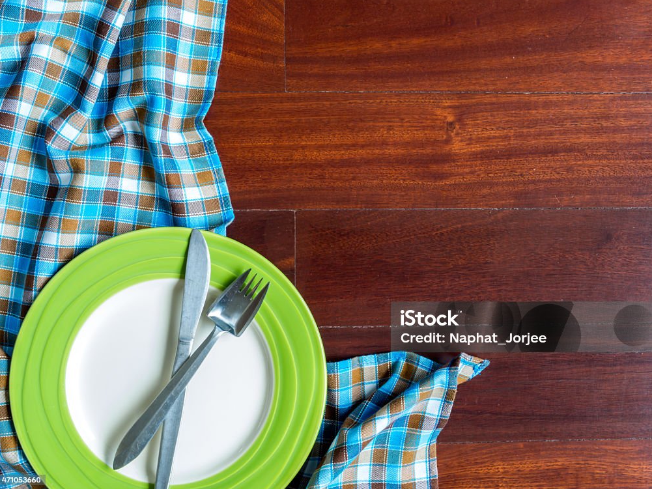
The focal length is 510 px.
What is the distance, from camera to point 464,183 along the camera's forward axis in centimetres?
62

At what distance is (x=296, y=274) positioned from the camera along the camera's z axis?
61 cm

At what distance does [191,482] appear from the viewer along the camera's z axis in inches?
20.5

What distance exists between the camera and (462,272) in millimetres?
624

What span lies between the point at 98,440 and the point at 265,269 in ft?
0.81

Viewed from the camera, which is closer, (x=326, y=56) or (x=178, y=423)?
(x=178, y=423)

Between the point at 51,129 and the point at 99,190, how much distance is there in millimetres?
81

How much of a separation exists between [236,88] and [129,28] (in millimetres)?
132

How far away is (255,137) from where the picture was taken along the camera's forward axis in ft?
2.01

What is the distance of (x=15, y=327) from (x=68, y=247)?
0.35 ft

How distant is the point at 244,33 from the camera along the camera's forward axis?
2.02 feet

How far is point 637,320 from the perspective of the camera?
64 centimetres

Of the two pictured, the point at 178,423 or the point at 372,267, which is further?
the point at 372,267

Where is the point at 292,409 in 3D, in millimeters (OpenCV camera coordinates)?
(-34, 171, 523)

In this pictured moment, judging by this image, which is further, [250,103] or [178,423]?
[250,103]

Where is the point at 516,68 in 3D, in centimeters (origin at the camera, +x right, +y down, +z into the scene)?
(24, -22, 63)

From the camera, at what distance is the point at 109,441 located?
1.71ft

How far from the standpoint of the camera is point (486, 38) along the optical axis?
0.63 meters

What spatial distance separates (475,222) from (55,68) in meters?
0.52

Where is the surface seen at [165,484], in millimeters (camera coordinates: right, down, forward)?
(-159, 237, 501)

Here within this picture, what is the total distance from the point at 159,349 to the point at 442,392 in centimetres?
32
